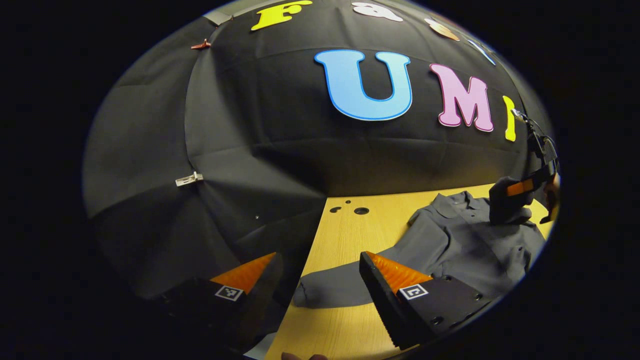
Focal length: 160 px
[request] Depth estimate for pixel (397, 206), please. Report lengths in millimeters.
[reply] Around 533 mm.
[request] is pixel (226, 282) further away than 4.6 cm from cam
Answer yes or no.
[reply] Yes.
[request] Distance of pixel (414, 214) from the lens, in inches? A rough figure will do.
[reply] Around 18 in.
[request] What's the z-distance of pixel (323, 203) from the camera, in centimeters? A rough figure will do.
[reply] Around 67 cm.
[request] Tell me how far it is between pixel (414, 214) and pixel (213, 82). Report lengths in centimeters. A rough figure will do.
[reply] Around 91 cm.
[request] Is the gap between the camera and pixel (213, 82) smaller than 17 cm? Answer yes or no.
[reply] No.
